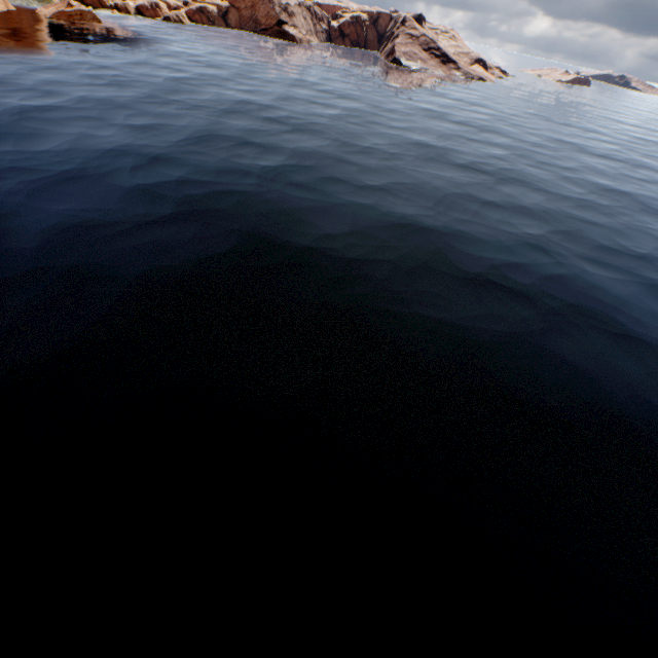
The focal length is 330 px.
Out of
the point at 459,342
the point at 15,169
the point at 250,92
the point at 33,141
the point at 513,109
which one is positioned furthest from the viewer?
the point at 513,109

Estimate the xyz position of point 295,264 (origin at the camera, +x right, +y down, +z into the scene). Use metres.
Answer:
(-1.64, -3.16, 16.16)

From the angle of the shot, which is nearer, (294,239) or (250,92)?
(294,239)

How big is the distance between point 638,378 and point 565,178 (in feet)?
96.7

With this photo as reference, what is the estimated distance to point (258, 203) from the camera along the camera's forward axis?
20.1 meters

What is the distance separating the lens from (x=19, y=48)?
126 feet

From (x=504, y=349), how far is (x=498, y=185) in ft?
71.9

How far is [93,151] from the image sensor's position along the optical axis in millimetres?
21734

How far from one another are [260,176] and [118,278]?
1327cm

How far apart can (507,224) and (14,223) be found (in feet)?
93.7

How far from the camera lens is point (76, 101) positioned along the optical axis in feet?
93.1

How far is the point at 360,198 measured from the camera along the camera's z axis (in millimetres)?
22828

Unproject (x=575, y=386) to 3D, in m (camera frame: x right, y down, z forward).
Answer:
(9.83, 2.28, 13.14)

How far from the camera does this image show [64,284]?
12.9 metres

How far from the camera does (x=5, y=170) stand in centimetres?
1839

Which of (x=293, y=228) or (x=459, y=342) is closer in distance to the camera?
(x=459, y=342)

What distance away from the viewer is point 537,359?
13.9 m

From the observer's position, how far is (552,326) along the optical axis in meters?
15.7

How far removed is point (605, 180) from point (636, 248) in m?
17.7

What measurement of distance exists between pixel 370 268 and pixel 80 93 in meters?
33.8

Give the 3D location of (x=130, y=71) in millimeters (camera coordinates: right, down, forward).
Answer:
(-23375, -30261, 38656)

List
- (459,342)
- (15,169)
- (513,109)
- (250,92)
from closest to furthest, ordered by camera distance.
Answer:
1. (459,342)
2. (15,169)
3. (250,92)
4. (513,109)

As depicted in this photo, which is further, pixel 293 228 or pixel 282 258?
pixel 293 228
